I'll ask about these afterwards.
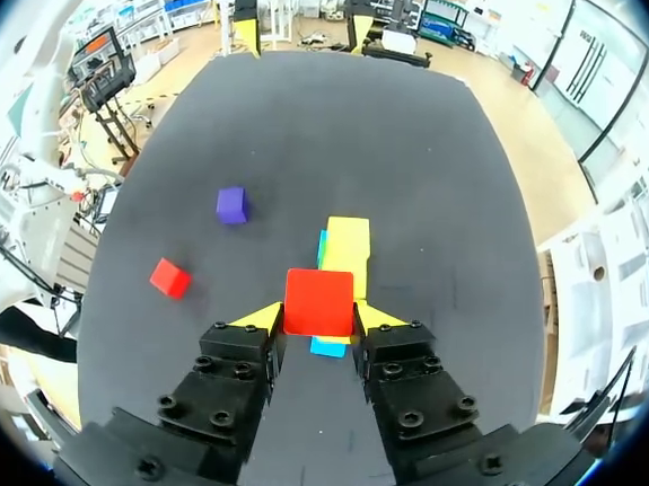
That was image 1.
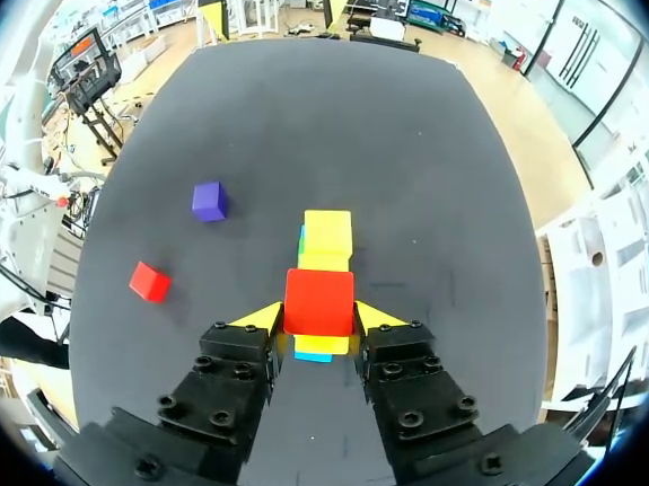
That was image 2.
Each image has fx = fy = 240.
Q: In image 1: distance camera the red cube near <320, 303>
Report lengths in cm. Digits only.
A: 9.7
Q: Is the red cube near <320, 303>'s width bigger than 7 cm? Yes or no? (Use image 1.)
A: no
